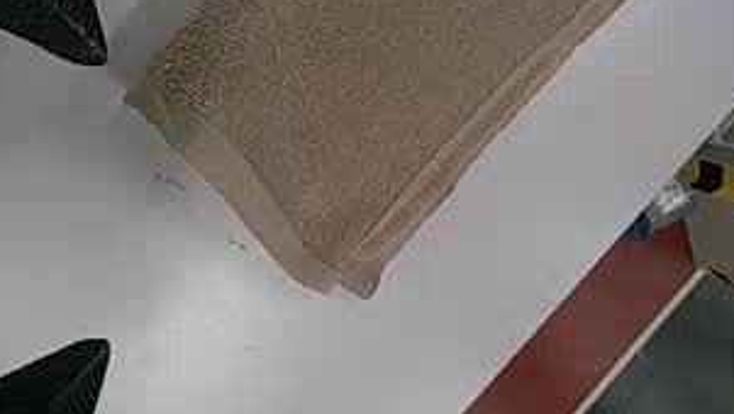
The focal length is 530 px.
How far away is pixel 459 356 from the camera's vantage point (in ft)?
1.305

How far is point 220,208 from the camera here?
0.786 feet

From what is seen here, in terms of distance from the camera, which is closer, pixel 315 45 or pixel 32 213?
pixel 32 213

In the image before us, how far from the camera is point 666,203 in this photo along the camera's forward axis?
201.2cm

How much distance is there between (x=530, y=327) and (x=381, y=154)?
0.237 m

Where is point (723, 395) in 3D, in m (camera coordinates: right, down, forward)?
(2.465, 1.317, 3.915)

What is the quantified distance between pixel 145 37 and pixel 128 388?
167 mm

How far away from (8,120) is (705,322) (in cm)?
367.0

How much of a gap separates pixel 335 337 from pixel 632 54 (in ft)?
0.881

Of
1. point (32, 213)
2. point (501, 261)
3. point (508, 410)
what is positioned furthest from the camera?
point (508, 410)

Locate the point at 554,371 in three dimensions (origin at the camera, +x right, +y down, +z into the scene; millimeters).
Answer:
(813, 720, 2399)

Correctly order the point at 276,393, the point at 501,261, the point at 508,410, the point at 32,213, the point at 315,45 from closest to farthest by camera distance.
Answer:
the point at 32,213, the point at 315,45, the point at 276,393, the point at 501,261, the point at 508,410

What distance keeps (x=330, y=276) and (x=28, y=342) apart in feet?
0.476

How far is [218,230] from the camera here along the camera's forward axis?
0.799 feet

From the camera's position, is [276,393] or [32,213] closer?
[32,213]

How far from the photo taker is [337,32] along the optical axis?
23.4 centimetres

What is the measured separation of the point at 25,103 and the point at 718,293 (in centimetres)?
357.1

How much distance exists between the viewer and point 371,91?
25.6 centimetres

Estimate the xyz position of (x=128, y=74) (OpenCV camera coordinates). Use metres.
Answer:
(-0.092, -0.051, 0.194)

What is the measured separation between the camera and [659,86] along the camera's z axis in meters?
0.396

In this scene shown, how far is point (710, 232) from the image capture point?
2379 millimetres

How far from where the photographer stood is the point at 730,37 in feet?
1.382

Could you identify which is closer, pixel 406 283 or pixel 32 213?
pixel 32 213
